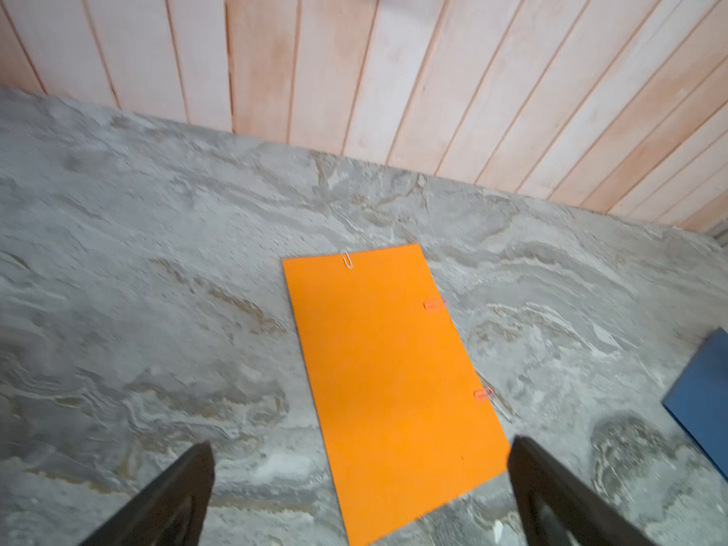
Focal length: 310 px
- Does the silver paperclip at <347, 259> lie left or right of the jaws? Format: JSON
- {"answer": "left"}
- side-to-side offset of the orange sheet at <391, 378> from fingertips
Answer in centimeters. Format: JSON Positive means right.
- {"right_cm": 2.4}
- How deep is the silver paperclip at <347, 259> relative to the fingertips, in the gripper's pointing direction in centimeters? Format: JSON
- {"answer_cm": 22.2}
